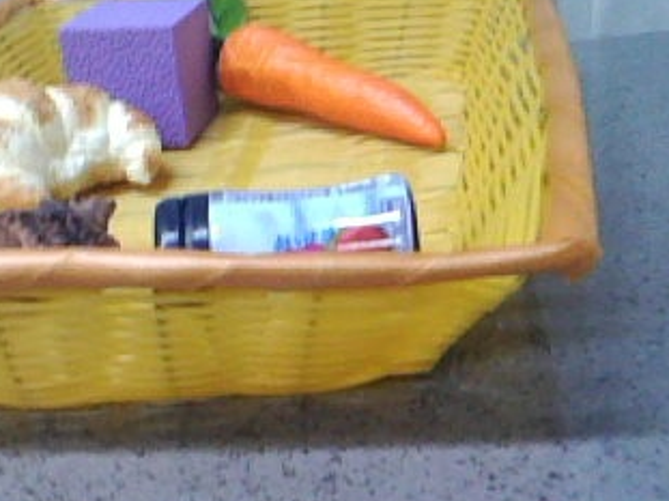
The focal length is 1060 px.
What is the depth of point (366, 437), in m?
0.300
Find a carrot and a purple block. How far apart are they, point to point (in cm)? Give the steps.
Carrot: pixel (276, 69), depth ~ 52.9 cm
Purple block: pixel (143, 48), depth ~ 50.9 cm
Offset in the image plane ~ 6.5 cm
Depth offset = 52.9 - 50.9 = 2.0 cm
Straight-line distance = sqrt(offset in the image plane**2 + depth offset**2) = sqrt(6.5**2 + 2.0**2) = 6.8 cm
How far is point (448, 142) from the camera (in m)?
0.493
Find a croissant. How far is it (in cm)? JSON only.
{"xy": [26, 142], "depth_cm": 46.2}
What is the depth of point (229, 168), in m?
0.510
